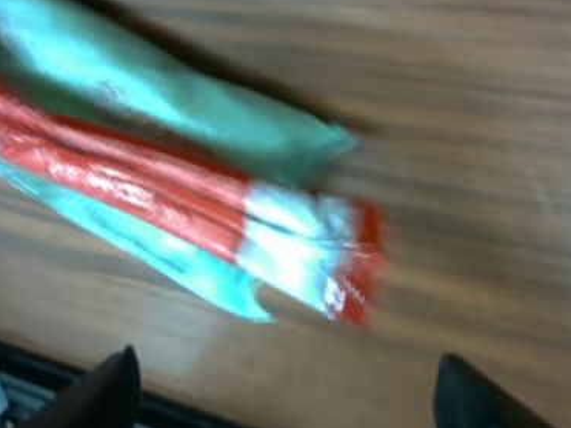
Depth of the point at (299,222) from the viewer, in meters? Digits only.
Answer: 0.126
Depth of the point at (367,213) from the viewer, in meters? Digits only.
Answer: 0.125
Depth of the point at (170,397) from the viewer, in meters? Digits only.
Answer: 0.272
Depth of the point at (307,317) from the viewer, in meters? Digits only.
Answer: 0.198
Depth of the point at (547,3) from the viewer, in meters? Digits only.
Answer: 0.111
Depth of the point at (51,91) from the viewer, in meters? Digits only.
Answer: 0.146
